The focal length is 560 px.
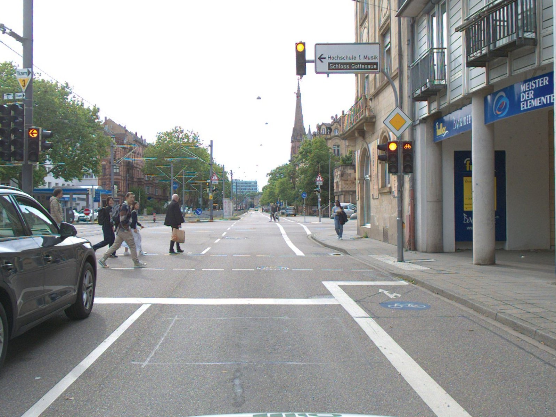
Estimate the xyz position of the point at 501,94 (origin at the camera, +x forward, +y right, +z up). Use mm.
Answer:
(12499, 4950, 2410)

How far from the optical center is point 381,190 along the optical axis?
846 inches

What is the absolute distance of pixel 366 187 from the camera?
85.5 feet

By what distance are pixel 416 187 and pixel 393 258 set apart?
3120 millimetres

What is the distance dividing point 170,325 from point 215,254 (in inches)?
403

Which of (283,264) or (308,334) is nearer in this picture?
(308,334)

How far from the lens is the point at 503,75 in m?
12.0

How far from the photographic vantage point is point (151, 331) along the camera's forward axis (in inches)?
257

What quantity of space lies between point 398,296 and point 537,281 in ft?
9.46

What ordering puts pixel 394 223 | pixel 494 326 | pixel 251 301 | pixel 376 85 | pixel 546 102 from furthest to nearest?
pixel 376 85, pixel 394 223, pixel 546 102, pixel 251 301, pixel 494 326

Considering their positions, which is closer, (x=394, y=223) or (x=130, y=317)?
(x=130, y=317)

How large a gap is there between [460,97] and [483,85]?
4.01ft

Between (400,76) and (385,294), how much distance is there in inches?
422

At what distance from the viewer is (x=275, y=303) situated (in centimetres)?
861

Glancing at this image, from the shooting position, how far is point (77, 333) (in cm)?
644

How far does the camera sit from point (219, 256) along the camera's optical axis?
16.6 meters

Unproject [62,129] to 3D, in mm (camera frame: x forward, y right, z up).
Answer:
(74500, -28900, 10049)

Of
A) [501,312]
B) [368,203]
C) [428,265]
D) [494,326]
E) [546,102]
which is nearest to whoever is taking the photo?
[494,326]

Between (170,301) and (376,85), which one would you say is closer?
(170,301)

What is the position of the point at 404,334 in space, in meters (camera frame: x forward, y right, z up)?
(6.68, 1.50, -1.42)

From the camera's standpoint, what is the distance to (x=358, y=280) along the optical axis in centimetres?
1119

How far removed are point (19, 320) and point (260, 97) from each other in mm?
37889

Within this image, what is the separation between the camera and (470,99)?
1516 centimetres
